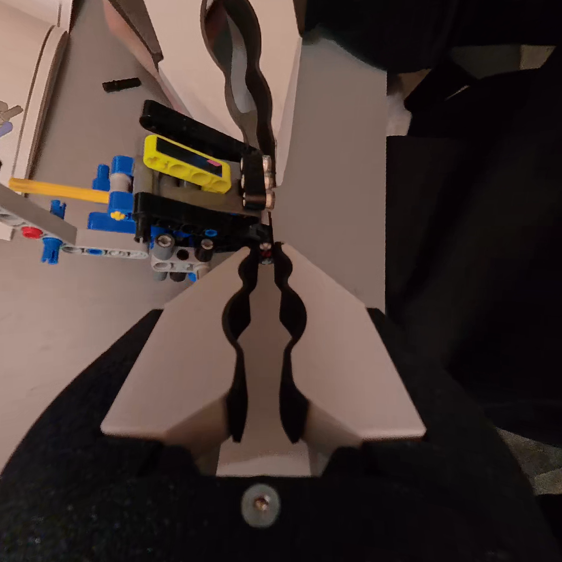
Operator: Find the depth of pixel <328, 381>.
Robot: Approximately 7.5 cm.
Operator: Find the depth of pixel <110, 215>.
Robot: Approximately 12.1 cm.
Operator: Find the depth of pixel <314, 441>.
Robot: Approximately 7.2 cm.
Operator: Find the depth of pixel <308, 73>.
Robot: Approximately 27.8 cm.
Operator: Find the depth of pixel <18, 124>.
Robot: Approximately 17.6 cm.
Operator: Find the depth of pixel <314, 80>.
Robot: Approximately 28.0 cm.
